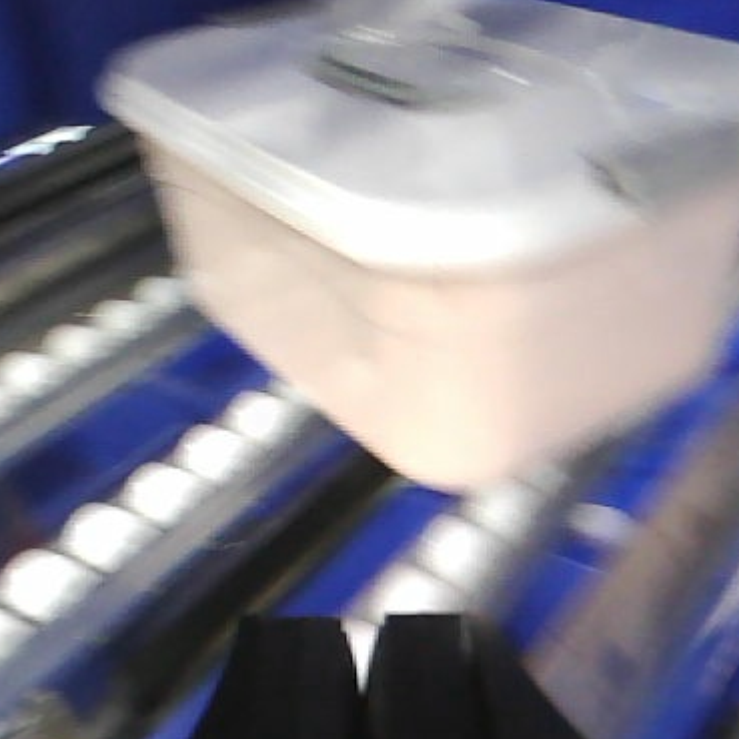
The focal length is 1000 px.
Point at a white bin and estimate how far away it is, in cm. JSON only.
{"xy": [463, 245], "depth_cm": 33.1}
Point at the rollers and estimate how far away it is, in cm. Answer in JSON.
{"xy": [95, 545], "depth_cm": 46.0}
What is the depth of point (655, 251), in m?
0.387
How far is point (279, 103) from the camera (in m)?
0.441
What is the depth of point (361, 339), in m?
0.400
